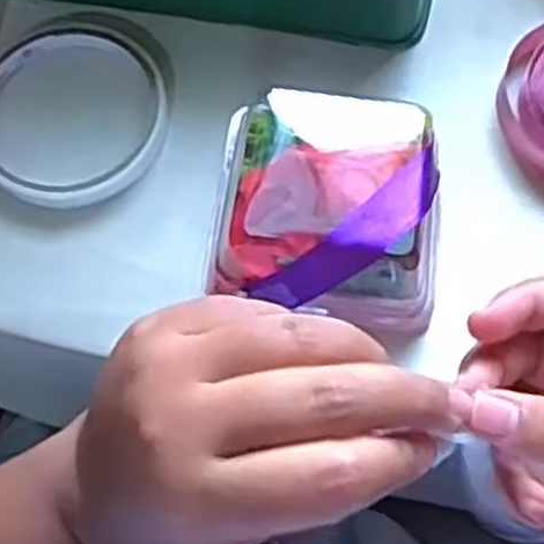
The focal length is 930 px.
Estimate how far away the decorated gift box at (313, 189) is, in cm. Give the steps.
Edges: (370, 98), (370, 333)
True span ≈ 9.6 cm
Span in the image = 333 - 98 = 235 px
Depth = focal length × true span / span in the image = 930 × 9.6 / 235 = 38.0 cm
